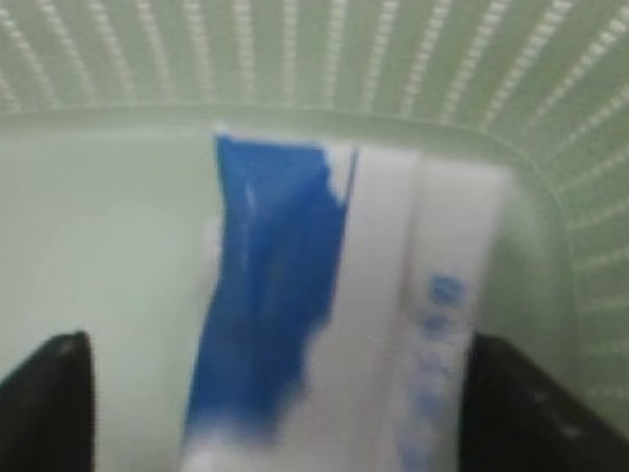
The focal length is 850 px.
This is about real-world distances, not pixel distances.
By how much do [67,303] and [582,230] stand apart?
0.13 m

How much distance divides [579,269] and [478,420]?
0.401 feet

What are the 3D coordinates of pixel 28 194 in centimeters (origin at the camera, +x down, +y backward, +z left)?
(-1.1, -22.7, 7.7)

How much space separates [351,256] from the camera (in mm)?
228

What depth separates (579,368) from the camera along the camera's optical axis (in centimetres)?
22.6

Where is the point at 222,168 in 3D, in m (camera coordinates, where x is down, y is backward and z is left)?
(-0.018, -0.231, 0.025)

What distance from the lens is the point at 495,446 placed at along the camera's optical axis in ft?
0.35

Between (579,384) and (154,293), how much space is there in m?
0.11

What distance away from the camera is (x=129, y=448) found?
21.8 centimetres

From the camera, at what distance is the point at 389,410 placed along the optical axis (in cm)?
22.2

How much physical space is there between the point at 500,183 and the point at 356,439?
7.8 centimetres

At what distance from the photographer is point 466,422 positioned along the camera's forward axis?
0.12 metres

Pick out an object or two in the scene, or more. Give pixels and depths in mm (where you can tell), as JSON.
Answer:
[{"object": "milk", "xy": [344, 335], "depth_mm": 224}, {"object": "basket", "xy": [222, 4]}]

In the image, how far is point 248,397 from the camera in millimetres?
221

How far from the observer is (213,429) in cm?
21.9
